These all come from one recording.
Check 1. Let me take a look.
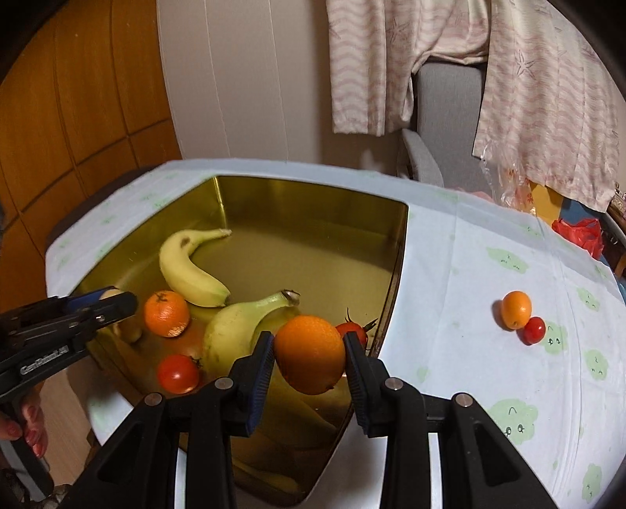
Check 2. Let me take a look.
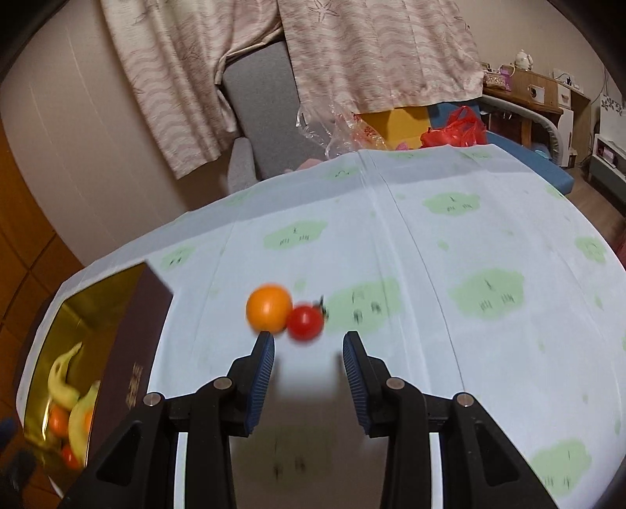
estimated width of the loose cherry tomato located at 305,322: 1.0 inches
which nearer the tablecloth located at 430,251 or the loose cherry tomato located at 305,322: The loose cherry tomato
